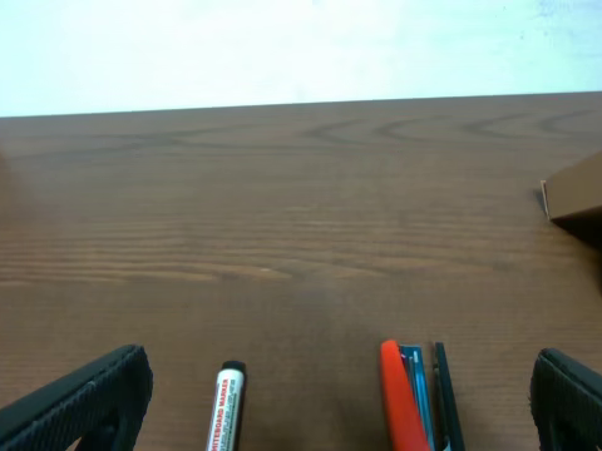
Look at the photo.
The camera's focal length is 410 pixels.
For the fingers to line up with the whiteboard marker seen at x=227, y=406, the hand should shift 2.4 in to the left.
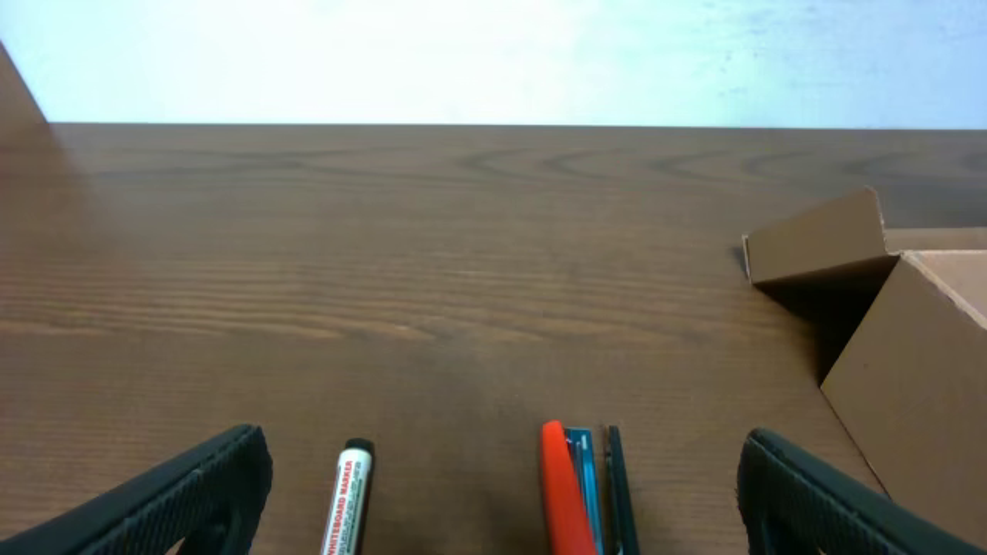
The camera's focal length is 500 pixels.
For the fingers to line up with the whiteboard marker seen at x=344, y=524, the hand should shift 2.7 in to the left.
